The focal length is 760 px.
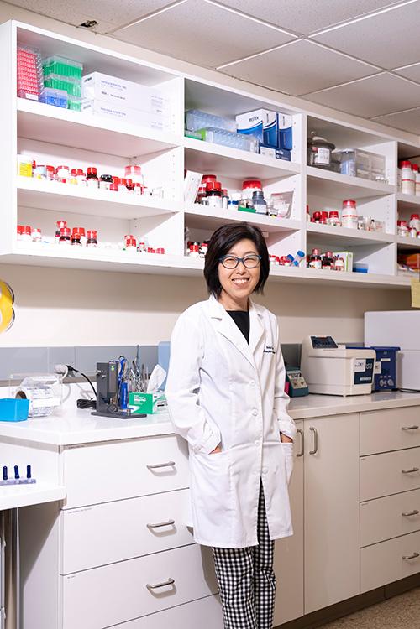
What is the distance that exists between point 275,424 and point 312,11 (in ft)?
5.15

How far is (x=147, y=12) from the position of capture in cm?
289

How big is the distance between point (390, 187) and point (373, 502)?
5.34 feet

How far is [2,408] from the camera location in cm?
257

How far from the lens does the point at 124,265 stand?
2.86 meters

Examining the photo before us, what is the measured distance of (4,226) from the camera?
8.21 feet

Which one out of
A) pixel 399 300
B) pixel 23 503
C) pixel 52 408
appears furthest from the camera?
pixel 399 300

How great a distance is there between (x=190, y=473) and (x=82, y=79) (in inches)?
58.2

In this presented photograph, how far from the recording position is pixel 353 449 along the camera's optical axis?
3.23 metres

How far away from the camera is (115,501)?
2.36 meters

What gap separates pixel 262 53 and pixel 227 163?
515 millimetres

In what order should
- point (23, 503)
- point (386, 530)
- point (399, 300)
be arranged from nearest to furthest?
point (23, 503) → point (386, 530) → point (399, 300)

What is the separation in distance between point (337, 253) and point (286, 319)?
17.0 inches

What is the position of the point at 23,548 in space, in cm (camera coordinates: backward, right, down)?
(-245, -60, 76)

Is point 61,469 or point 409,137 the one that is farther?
point 409,137

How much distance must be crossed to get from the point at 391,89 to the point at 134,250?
1780mm

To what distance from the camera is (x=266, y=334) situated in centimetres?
256

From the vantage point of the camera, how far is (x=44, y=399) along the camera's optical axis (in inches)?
104

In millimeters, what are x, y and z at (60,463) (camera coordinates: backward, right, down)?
(-2236, -439, 439)

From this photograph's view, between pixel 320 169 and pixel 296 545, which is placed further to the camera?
pixel 320 169

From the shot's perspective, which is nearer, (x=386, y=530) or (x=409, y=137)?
(x=386, y=530)

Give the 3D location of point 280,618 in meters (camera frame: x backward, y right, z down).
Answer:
(-2.89, 0.27, 1.16)

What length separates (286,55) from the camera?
10.9 feet
